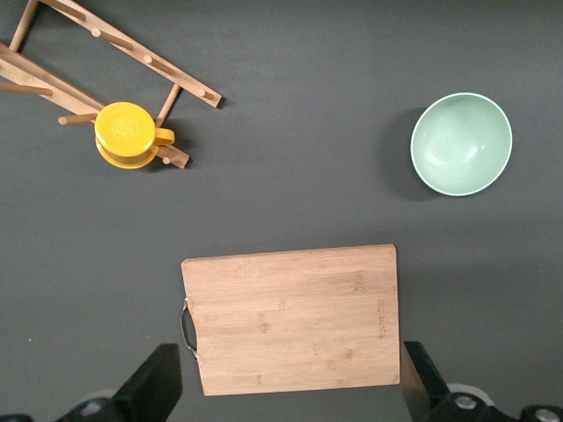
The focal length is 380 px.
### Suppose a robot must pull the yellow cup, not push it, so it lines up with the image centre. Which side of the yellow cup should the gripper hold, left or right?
right

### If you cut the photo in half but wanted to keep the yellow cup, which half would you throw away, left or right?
right

